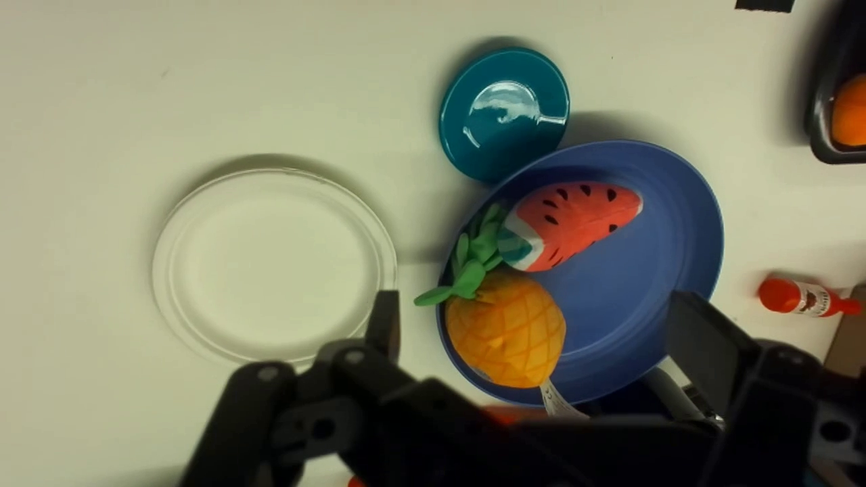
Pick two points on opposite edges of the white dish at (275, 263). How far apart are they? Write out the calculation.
Actual size ≈ 17.8 cm
Opposite edges: (152, 261), (396, 270)
Apparent size = √((396 - 152)² + (270 - 261)²) = 244 px
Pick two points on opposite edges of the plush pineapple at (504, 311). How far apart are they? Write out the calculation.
Actual size ≈ 11.6 cm
Opposite edges: (454, 251), (553, 369)
Apparent size = √((553 - 454)² + (369 - 251)²) = 154 px
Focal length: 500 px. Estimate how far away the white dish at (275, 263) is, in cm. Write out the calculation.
Distance from the camera = focal length × actual size / apparent size = 500 × 17.8 / 244 = 36.5 cm
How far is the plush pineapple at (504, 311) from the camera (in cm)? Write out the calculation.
Distance from the camera = focal length × actual size / apparent size = 500 × 11.6 / 154 = 37.7 cm
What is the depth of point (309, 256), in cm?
38.6
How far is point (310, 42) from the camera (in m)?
0.323
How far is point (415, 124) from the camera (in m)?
0.358
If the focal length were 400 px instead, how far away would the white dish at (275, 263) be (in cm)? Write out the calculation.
Distance from the camera = focal length × actual size / apparent size = 400 × 17.8 / 244 = 29.2 cm
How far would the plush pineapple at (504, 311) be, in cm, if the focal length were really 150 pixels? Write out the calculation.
Distance from the camera = focal length × actual size / apparent size = 150 × 11.6 / 154 = 11.3 cm
